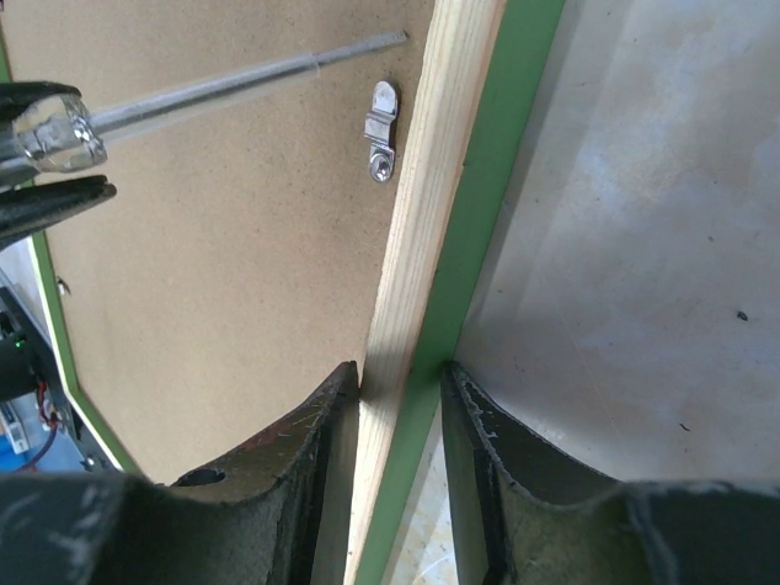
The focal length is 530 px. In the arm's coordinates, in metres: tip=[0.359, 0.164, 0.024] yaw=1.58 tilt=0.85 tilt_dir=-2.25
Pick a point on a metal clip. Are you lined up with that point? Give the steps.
Metal clip: at (382, 117)
Spot straight below the gripper: (402, 372)
Offset right in the picture ≈ -0.004 m
Offset up in the picture ≈ 0.067 m
Picture right, in the arm's axes = (cos(yaw), sin(yaw)) = (cos(1.58), sin(1.58)) = (-0.009, 1.000)
Picture up, in the arm's axes = (-sin(yaw), cos(yaw)) = (-1.000, -0.009)
Move = offset right · picture right + offset up · picture up = -0.004 · (-0.009, 1.000) + 0.067 · (-1.000, -0.009) = (-0.067, -0.005) m
New position = tip + move = (0.359, 0.164) + (-0.067, -0.005) = (0.292, 0.159) m
Distance to move = √((-0.067)² + (-0.005)²) = 0.067 m
Lined up (within 0.02 m)? 0.067 ≥ 0.02, so no
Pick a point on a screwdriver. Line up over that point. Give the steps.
Screwdriver: at (55, 138)
Spot straight below the gripper: (402, 372)
Offset right in the picture ≈ -0.026 m
Offset up in the picture ≈ 0.064 m
Picture right, in the arm's axes = (cos(yaw), sin(yaw)) = (cos(1.58), sin(1.58)) = (-0.009, 1.000)
Picture up, in the arm's axes = (-sin(yaw), cos(yaw)) = (-1.000, -0.009)
Move = offset right · picture right + offset up · picture up = -0.026 · (-0.009, 1.000) + 0.064 · (-1.000, -0.009) = (-0.064, -0.027) m
New position = tip + move = (0.359, 0.164) + (-0.064, -0.027) = (0.295, 0.137) m
Distance to move = √((-0.064)² + (-0.027)²) = 0.069 m
Lined up before the move (within 0.02 m)? 0.069 ≥ 0.02, so no
